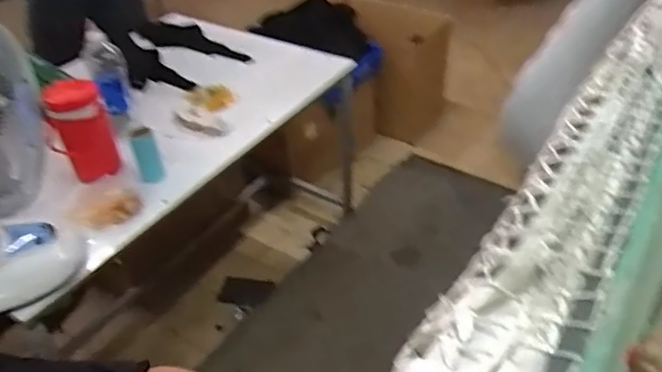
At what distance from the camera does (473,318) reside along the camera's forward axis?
0.75 metres

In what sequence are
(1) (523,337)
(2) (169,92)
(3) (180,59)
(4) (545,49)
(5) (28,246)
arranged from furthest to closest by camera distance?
(4) (545,49) > (3) (180,59) > (2) (169,92) > (5) (28,246) > (1) (523,337)

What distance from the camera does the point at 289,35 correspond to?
8.723ft

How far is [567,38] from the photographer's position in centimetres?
237.9

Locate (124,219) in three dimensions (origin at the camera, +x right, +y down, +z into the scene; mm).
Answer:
(-490, 80, 1337)

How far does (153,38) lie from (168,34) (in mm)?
75

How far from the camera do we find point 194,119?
5.878 ft

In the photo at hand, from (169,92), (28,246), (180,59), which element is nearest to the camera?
(28,246)

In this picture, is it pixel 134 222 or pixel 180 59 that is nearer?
pixel 134 222

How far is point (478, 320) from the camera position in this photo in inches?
29.51

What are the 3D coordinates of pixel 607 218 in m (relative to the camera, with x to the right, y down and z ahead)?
(0.434, 0.052, 0.871)

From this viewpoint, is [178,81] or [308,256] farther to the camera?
[308,256]

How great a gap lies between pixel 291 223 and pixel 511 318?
1864 millimetres

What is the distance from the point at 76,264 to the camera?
4.061 feet

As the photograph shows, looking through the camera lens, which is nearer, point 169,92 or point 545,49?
point 169,92

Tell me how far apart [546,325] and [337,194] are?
183.4 centimetres

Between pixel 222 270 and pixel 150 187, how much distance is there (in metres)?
1.01

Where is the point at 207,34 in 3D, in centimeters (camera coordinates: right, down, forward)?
(-49.7, -61.0, 225.3)

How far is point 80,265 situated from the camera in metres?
1.24

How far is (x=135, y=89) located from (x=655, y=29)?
1594 millimetres

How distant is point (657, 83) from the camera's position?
1.18 meters

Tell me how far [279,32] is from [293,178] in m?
0.71

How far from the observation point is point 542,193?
0.92 m
